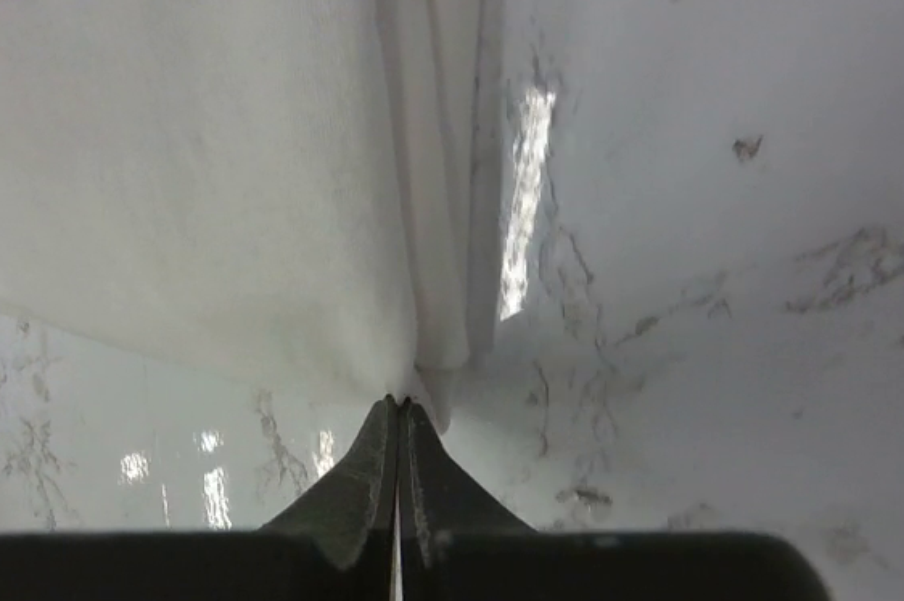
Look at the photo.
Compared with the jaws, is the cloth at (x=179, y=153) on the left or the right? Left
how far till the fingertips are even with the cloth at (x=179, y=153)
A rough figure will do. 6 cm
